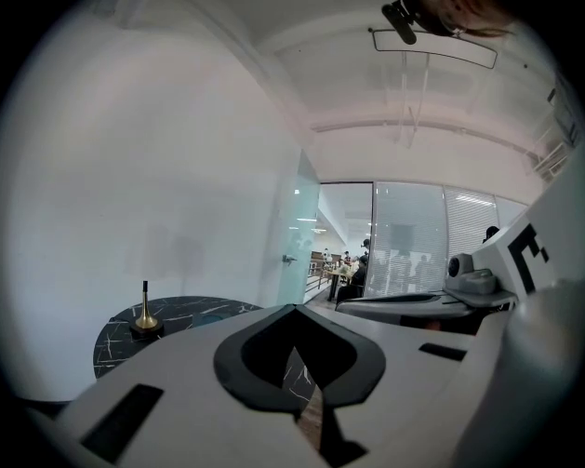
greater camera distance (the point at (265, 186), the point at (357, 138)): point at (357, 138)
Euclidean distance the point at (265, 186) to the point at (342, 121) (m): 2.1
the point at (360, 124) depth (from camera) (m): 2.0
